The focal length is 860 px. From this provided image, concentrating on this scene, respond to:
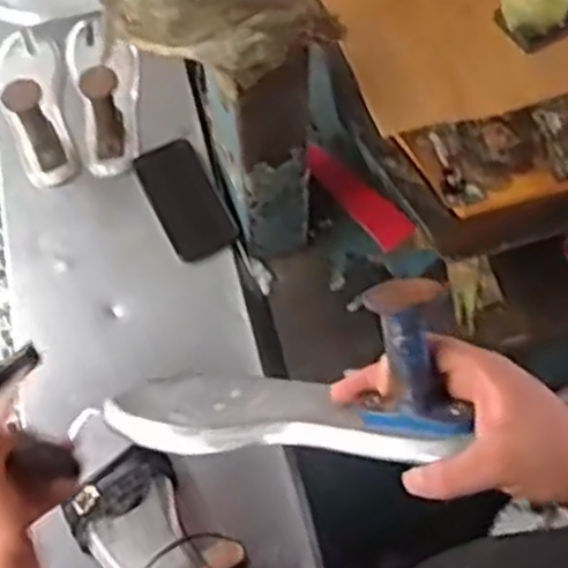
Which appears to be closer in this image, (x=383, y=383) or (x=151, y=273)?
(x=383, y=383)

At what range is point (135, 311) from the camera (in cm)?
91.0

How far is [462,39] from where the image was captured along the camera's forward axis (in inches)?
35.41

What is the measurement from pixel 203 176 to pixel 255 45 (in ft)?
1.077

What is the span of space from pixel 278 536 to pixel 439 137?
1.314 feet

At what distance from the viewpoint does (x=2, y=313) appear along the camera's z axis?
3.050ft

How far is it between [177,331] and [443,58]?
1.299ft

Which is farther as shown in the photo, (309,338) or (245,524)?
(309,338)

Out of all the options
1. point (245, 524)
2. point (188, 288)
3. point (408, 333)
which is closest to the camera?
point (408, 333)

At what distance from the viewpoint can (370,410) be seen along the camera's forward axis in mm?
530

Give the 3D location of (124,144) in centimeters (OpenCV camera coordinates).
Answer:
(-18.6, -16.2, 99.3)

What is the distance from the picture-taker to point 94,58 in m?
1.050

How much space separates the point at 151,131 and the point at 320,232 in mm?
235

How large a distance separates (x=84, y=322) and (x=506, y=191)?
44.2cm

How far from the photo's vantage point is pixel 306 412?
550mm

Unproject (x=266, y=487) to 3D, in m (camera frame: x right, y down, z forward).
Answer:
(-0.017, 0.186, 0.800)

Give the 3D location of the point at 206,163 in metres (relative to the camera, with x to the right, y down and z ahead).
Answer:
(-0.090, -0.139, 0.990)

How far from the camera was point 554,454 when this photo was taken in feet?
1.556

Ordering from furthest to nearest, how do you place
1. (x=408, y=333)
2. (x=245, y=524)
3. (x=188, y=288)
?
(x=188, y=288), (x=245, y=524), (x=408, y=333)

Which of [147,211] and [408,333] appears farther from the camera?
[147,211]

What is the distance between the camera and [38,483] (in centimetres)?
59.7

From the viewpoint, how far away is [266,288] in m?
0.945

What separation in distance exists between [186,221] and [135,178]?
8.5 centimetres
